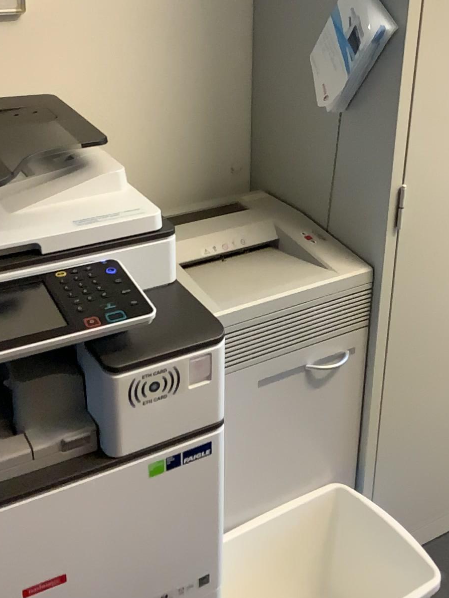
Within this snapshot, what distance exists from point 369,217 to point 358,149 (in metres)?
0.13

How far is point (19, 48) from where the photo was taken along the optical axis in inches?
60.0

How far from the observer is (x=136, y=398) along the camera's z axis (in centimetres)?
113

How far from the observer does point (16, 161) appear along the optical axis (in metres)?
1.28

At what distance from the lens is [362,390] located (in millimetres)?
1710

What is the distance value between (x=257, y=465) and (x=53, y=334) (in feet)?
2.42

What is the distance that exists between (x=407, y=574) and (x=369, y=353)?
1.46 feet

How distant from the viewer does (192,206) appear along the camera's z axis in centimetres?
184

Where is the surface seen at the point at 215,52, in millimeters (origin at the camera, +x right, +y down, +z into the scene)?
(-21, -553, 1751)

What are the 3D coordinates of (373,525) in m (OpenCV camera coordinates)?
(0.31, 0.47, 1.70)

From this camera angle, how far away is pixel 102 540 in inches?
47.5

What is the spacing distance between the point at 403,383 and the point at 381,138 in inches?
22.9

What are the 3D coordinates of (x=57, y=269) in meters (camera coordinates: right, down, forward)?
(-0.24, -0.04, 1.16)

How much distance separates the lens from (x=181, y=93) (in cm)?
174

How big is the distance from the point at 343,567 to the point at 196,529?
0.65m

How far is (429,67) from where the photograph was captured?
1.40 m

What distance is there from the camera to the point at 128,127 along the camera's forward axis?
171 cm
